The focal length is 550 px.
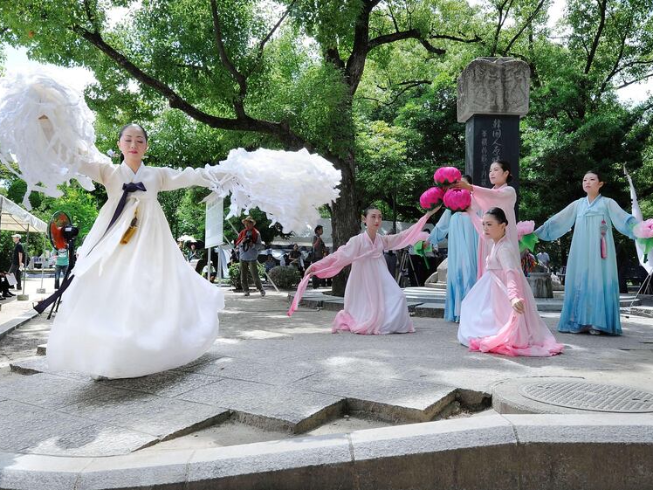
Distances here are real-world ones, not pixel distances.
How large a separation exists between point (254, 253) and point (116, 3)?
6302 millimetres

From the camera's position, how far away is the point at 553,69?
17.8 meters

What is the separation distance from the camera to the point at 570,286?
727 centimetres

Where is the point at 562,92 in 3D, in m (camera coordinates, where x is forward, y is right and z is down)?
(17.34, 7.38, -4.77)

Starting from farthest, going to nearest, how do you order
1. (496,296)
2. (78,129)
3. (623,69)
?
(623,69), (496,296), (78,129)

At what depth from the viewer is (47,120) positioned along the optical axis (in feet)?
12.1

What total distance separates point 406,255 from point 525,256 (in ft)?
19.8

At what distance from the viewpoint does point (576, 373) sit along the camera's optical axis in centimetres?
443

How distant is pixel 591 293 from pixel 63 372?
20.0 feet

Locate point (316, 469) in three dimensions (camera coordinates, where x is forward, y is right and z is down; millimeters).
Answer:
(2640, -48, 1071)

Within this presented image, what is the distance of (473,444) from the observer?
2721mm

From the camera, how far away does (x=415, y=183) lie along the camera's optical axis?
68.8ft

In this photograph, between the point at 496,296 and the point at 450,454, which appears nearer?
the point at 450,454

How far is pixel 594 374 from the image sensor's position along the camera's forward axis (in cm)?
437

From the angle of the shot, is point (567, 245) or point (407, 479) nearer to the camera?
point (407, 479)

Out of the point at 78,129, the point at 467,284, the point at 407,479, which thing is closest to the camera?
the point at 407,479

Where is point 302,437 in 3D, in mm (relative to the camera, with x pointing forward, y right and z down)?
(2999, -130, 1042)

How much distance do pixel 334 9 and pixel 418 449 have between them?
9.75 meters

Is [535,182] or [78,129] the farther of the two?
[535,182]

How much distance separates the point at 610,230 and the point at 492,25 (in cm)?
1266

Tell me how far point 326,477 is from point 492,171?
5.08 metres

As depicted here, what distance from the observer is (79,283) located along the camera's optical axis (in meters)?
4.09

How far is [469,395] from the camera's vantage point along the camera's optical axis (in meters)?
3.76
